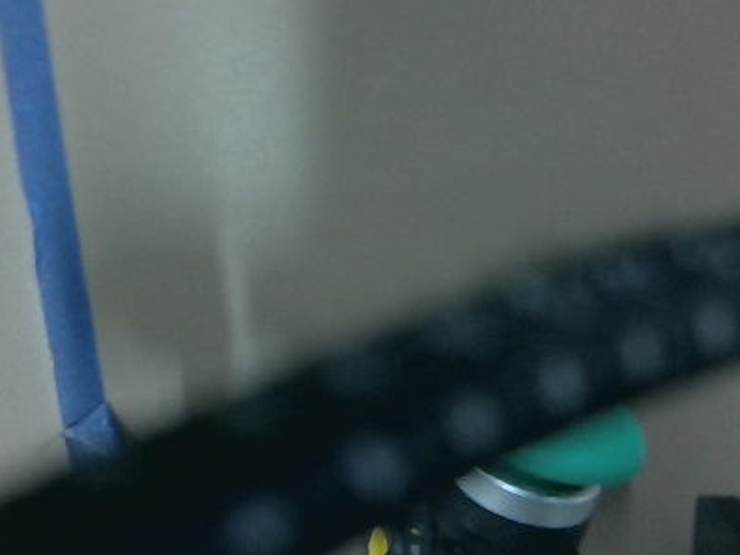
Question: From where this photo was taken, how far away is the green button? (in inches)
Answer: 5.2 inches

Question: What is the vertical displacement of the green button from the gripper axis in the end effector's frame? (in inches)
Answer: up by 0.9 inches

Question: Is the green button on the gripper's right or left side?
Answer: right

